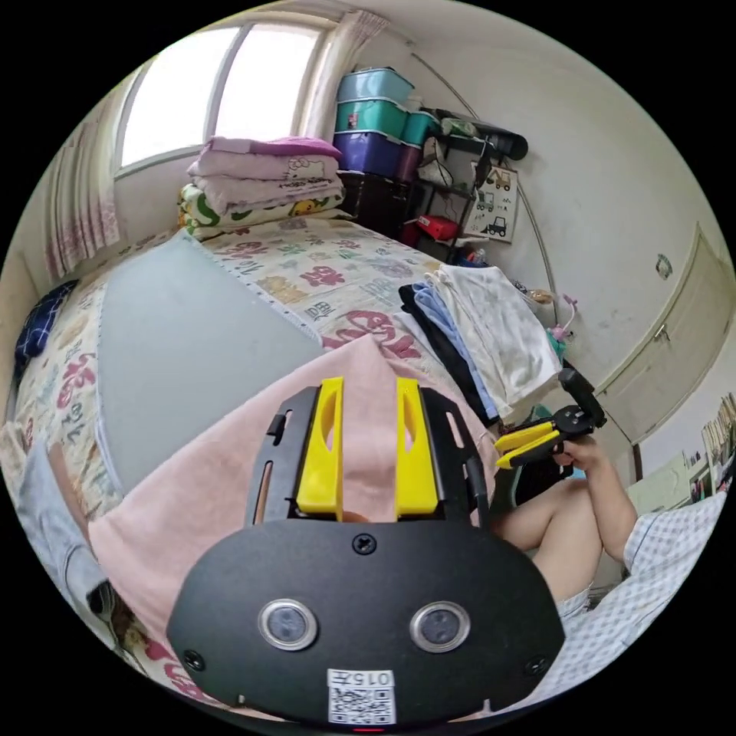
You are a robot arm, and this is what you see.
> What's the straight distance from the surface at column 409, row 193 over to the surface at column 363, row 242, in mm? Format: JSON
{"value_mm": 1258}
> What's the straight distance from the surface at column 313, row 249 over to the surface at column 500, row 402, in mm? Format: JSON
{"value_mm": 938}
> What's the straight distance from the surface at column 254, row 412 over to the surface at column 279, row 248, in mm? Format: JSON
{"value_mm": 833}
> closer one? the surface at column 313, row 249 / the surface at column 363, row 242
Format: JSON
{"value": "surface at column 313, row 249"}
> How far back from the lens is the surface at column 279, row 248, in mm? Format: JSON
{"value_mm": 814}
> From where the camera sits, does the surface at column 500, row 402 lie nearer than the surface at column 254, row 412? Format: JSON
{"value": false}
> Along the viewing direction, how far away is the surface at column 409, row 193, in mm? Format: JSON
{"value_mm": 1621}
